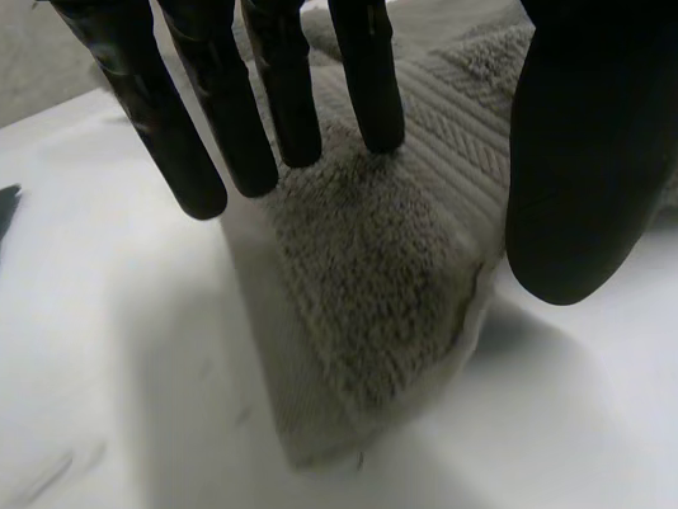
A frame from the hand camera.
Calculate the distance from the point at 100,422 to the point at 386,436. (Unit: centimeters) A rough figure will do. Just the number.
8
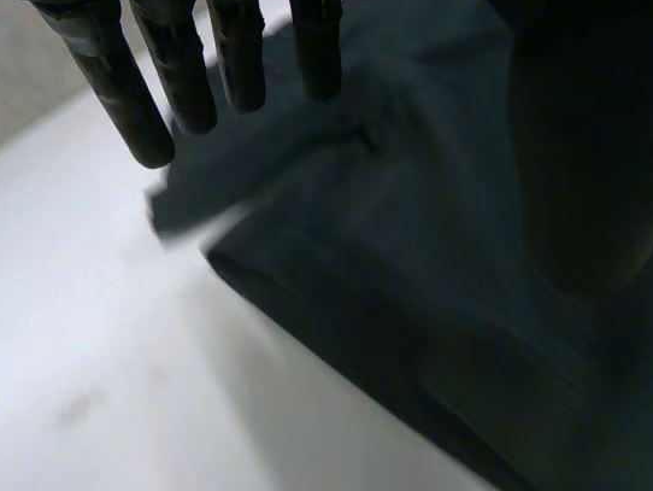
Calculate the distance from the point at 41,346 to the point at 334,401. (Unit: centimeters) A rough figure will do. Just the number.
21
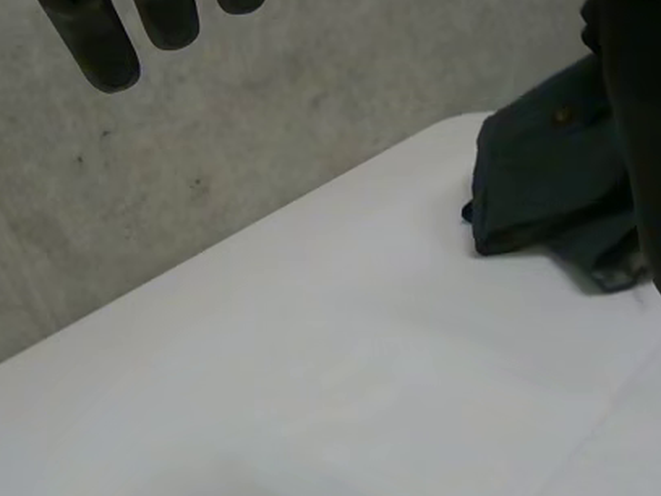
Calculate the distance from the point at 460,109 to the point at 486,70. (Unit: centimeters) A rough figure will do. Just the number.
9
